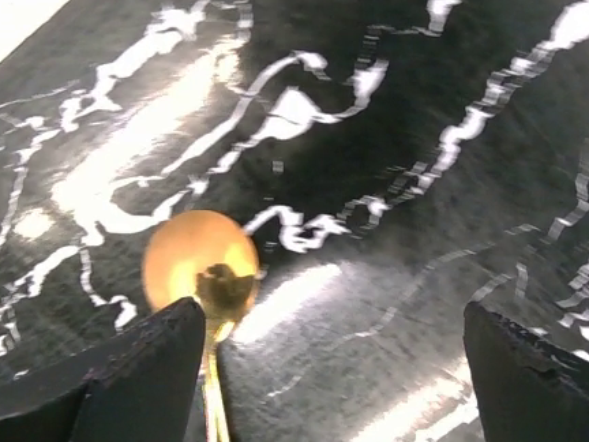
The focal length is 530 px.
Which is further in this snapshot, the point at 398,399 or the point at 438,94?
the point at 398,399

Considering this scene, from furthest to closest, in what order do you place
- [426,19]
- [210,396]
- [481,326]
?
1. [210,396]
2. [426,19]
3. [481,326]

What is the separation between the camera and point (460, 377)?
8.54 inches

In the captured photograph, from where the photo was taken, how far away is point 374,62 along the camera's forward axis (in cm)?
18.6

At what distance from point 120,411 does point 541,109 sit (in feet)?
0.56

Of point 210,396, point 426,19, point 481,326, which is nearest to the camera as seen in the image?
point 481,326

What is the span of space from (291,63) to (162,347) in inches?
4.37

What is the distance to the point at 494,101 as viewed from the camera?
18.9cm

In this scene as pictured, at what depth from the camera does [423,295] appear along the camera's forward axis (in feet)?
0.68

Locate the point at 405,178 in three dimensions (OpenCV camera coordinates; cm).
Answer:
(4.1, -1.6, 19.6)

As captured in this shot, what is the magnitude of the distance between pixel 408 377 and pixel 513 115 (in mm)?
112

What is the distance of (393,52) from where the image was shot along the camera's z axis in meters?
0.18

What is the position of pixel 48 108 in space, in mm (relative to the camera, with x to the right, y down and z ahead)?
(-83, -38, 190)

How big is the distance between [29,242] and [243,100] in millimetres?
94

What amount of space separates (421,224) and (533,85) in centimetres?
6.5

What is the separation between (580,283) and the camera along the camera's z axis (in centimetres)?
20.7

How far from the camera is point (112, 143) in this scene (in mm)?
192

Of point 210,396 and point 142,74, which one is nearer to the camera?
point 142,74

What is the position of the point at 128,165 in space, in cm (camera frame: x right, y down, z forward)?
(-5.8, -1.9, 19.4)

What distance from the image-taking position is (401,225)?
200mm

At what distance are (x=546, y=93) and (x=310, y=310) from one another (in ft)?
0.39

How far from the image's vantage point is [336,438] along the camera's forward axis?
22.4 cm

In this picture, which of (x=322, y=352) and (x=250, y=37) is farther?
(x=322, y=352)
